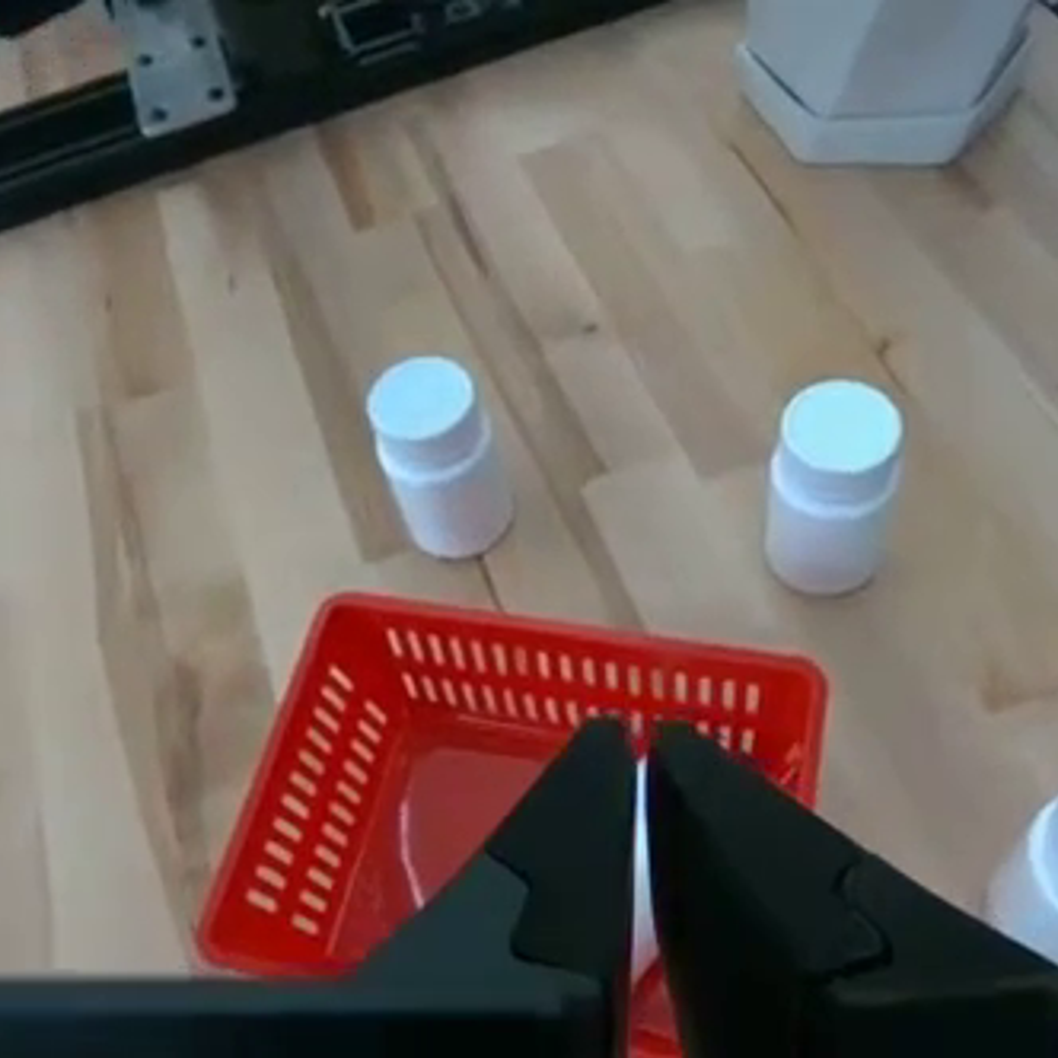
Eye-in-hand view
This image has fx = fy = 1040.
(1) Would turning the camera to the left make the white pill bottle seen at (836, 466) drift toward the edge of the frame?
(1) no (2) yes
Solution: (2)
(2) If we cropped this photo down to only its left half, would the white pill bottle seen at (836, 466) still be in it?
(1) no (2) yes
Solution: (1)
